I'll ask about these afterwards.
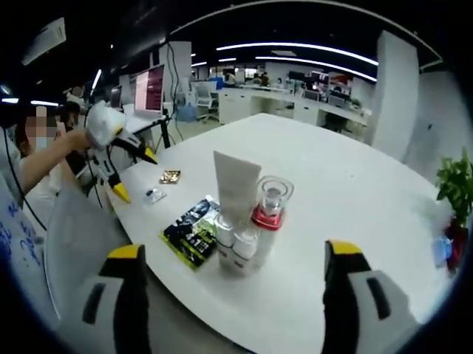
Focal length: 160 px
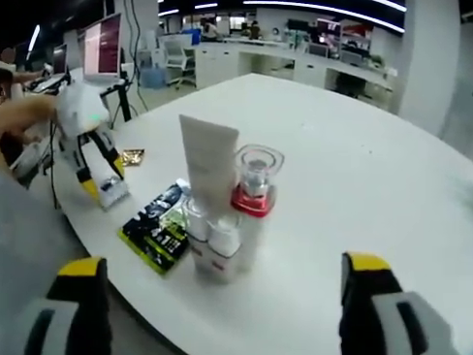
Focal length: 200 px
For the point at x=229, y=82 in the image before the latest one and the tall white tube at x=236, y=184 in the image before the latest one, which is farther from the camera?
point at x=229, y=82 in the image before the latest one

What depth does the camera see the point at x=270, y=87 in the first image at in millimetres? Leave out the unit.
4726

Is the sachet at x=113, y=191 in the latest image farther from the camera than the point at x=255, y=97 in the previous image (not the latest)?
Nope.

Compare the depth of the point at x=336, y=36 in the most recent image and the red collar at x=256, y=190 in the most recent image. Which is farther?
point at x=336, y=36 in the most recent image

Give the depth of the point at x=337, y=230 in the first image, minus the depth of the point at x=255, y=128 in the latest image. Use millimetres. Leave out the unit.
-270

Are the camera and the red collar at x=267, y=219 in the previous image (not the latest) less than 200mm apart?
Yep.

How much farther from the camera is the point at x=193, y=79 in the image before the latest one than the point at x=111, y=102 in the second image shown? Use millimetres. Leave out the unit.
1631

